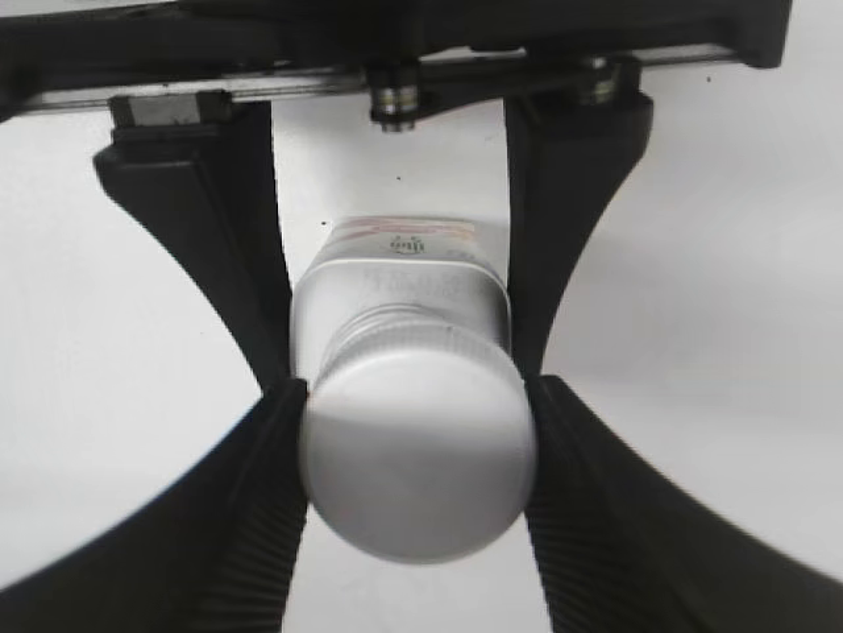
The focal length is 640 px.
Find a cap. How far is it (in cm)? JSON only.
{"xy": [415, 447], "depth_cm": 10.1}
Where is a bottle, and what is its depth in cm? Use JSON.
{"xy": [395, 277], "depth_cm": 16.0}
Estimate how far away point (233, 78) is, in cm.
13.7
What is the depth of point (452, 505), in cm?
10.3
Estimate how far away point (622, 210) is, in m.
0.254
